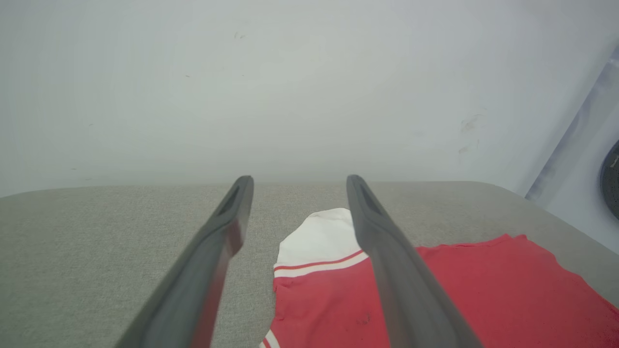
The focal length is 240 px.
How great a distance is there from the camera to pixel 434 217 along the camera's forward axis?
41.2cm

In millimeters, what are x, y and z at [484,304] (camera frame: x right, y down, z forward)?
(203, 161, 264)

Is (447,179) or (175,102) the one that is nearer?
(175,102)

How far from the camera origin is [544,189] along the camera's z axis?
997 millimetres

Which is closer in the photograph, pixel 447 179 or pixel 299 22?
pixel 299 22

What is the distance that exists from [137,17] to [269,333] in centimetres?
57.1

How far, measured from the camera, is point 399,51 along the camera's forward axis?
0.598 meters

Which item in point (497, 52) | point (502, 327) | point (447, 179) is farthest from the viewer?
point (447, 179)

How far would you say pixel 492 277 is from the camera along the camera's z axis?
30.1 cm

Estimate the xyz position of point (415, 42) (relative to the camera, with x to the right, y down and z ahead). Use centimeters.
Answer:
(27.3, -31.3, 59.8)

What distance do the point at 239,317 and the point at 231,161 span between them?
0.446 metres

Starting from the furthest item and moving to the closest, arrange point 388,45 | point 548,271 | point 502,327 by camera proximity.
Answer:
point 388,45 → point 548,271 → point 502,327

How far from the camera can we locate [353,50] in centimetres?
56.8

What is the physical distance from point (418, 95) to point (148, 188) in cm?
68.6

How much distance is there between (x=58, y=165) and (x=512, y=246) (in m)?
0.919

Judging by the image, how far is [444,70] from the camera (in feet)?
2.151

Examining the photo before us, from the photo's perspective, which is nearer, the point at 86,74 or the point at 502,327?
the point at 502,327

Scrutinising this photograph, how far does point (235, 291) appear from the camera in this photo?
24.2 cm

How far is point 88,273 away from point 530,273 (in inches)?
21.41

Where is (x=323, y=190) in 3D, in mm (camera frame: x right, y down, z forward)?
(29, 47, 458)

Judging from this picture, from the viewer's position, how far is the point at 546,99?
81.4 centimetres

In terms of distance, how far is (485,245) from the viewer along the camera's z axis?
35.4cm

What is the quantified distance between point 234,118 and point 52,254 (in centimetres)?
40.0
